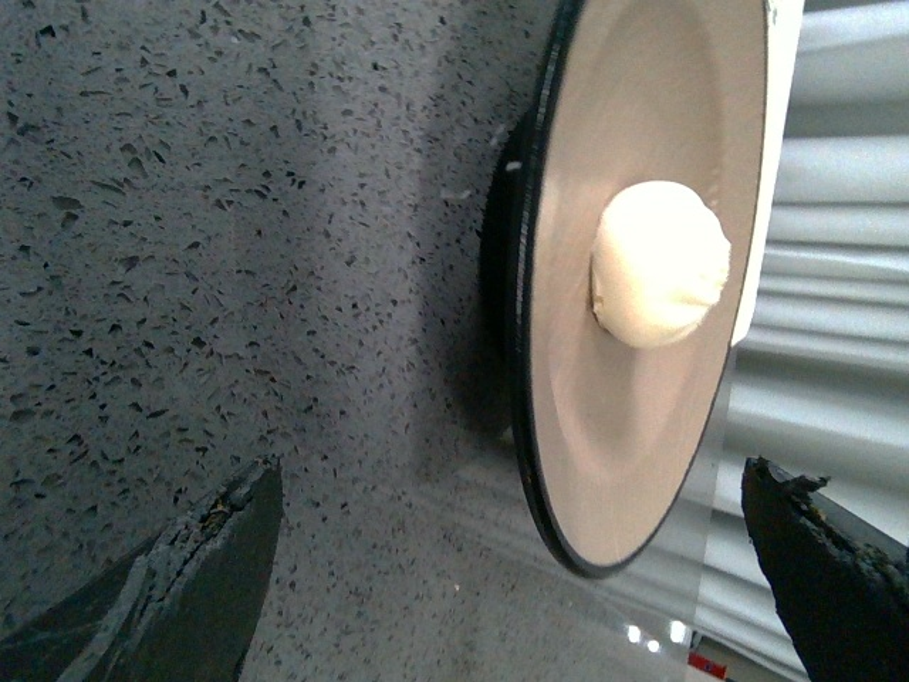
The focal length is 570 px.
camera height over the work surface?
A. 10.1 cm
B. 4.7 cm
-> A. 10.1 cm
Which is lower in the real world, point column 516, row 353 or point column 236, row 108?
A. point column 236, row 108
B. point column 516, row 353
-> A. point column 236, row 108
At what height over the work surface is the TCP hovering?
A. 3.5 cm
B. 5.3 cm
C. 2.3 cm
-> B. 5.3 cm
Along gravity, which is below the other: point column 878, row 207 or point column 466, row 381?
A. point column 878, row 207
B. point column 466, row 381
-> B. point column 466, row 381
